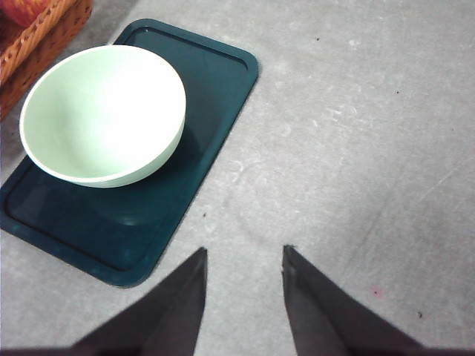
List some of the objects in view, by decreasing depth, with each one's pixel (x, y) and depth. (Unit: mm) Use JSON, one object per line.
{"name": "light green bowl", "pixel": [107, 116], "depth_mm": 330}
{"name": "brown wicker basket", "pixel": [28, 52], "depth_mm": 313}
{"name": "dark green tray", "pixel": [117, 236], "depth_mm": 295}

